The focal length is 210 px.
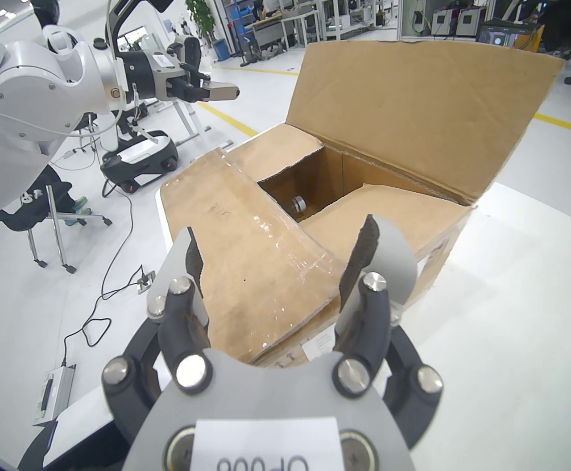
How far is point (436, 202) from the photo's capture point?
18.4 centimetres

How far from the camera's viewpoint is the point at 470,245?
11.82 inches

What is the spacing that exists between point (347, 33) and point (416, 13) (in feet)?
6.353

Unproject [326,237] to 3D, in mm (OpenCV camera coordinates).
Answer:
(52, 9, 218)

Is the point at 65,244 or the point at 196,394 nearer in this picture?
the point at 196,394

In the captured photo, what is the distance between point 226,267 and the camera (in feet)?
0.623

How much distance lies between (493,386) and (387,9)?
6286 millimetres

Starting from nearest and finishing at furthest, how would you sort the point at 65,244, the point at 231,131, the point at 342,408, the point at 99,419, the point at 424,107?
the point at 342,408, the point at 424,107, the point at 99,419, the point at 65,244, the point at 231,131

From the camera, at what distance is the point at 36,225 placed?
2236mm

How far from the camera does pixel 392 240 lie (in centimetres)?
8.9

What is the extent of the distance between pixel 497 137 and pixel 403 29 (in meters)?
3.734

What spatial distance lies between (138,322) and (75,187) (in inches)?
101.54

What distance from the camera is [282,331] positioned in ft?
0.455

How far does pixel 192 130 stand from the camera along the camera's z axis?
2.641 meters

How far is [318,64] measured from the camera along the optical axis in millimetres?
317

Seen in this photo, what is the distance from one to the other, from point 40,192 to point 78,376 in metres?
1.452

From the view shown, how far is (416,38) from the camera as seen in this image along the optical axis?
2426 mm

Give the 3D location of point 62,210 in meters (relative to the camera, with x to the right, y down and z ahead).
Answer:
(-1.879, -0.166, 1.820)

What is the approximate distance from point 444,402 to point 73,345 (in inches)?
65.11

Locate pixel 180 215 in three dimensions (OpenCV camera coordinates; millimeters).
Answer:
(-116, -16, 263)

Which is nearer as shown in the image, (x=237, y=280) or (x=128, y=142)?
(x=237, y=280)

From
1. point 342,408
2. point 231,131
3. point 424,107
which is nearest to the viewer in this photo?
point 342,408

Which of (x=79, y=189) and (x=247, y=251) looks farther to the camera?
(x=79, y=189)
